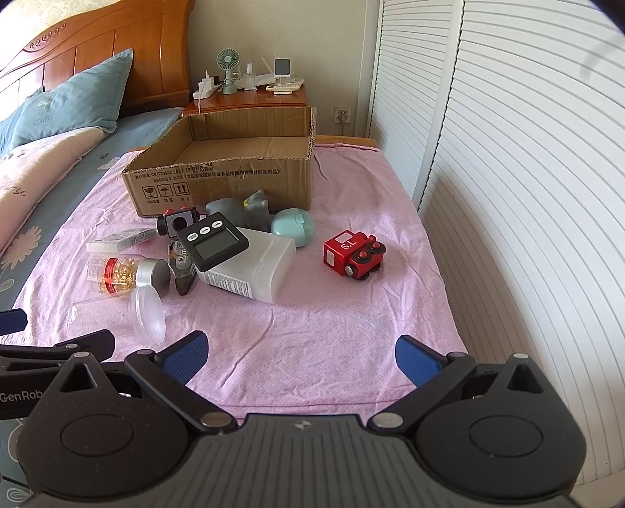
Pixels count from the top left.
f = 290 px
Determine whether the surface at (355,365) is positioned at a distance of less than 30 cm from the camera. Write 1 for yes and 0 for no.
1
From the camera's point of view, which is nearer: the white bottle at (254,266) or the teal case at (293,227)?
The white bottle
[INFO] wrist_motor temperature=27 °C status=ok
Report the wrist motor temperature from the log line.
27 °C
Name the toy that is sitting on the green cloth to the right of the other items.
The cloth is pink; a red toy vehicle is on it.
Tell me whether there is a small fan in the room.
Yes, there is a small green fan on the nightstand.
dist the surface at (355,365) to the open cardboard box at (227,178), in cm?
25.2 cm
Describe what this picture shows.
A gripper reaches over a pink cloth beside a bed, where a cardboard box, a red toy vehicle, clear containers and other small items are laid out.
